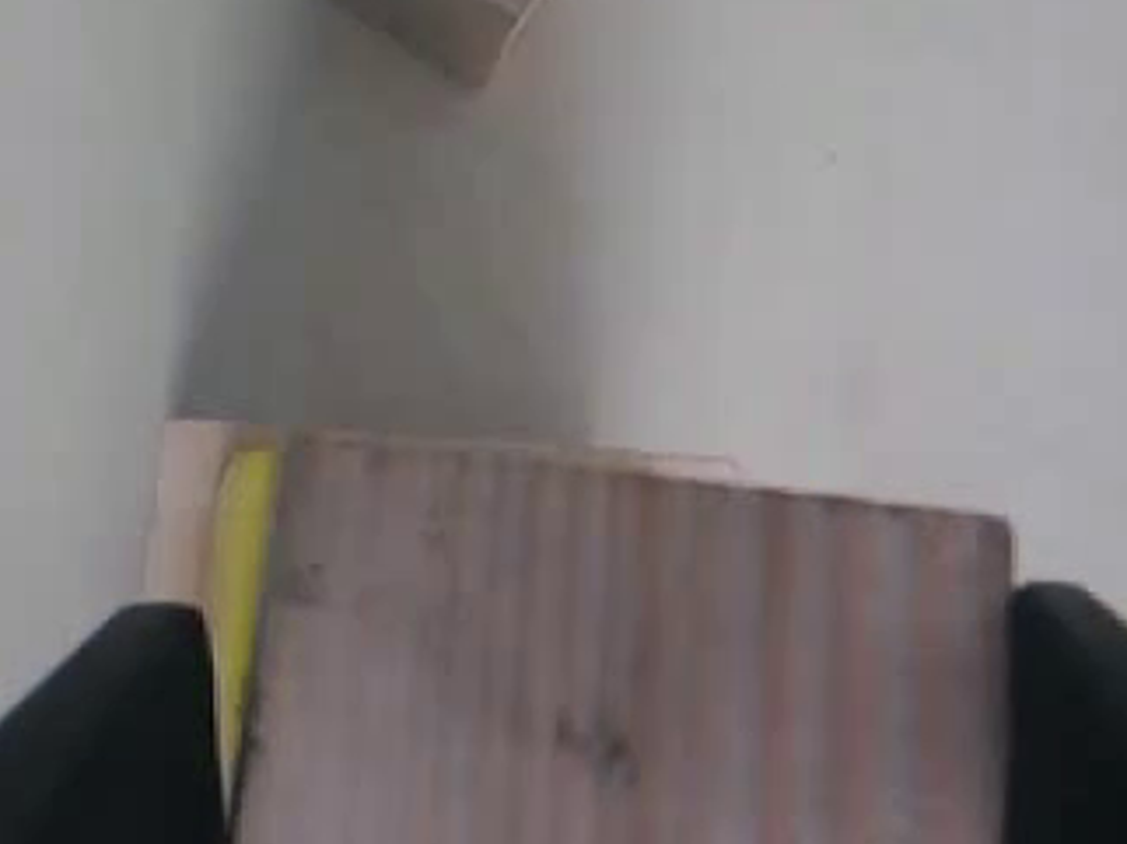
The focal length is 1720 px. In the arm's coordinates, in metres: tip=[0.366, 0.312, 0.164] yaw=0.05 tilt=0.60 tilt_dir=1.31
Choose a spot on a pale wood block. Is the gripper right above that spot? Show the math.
Pale wood block: at (628, 765)
Where the gripper would land: (602, 733)
Gap right in the image ~ -0.002 m
Gap up in the image ~ -0.001 m
Image right, in the arm's axes = (cos(yaw), sin(yaw)) = (cos(0.05), sin(0.05)) = (0.999, 0.050)
Image up, in the arm's axes = (-sin(yaw), cos(yaw)) = (-0.050, 0.999)
Move = gap right * image right + gap up * image up = -0.002 * (0.999, 0.050) + (-0.001) * (-0.050, 0.999) = (-0.002, -0.001) m
Goal = tip + move = (0.366, 0.312) + (-0.002, -0.001) = (0.364, 0.311) m
Length of the move = sqrt((-0.002)**2 + (-0.001)**2) = 0.002 m
Lined up (within 0.02 m)? 0.002 < 0.02, so yes
